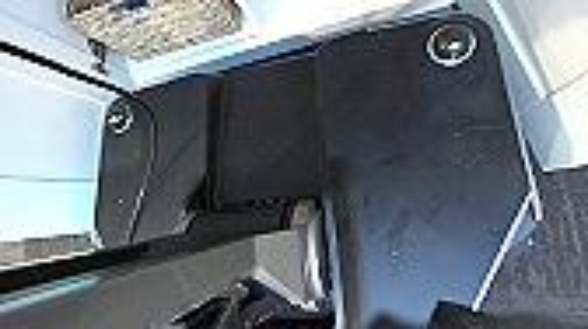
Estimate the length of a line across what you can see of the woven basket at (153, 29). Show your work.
True span ≈ 31.9 cm
Opposite edges: (78, 29), (236, 29)
Span in the image = 236 - 78 = 158 px
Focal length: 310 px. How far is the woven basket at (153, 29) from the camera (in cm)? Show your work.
Depth = focal length * true span / span in the image = 310 * 31.9 / 158 = 62.6 cm
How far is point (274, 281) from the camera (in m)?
0.262
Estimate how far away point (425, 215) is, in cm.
36.2
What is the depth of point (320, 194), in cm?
43.0
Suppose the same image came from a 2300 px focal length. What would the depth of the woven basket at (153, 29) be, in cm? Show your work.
Depth = focal length * true span / span in the image = 2300 * 31.9 / 158 = 464.4 cm
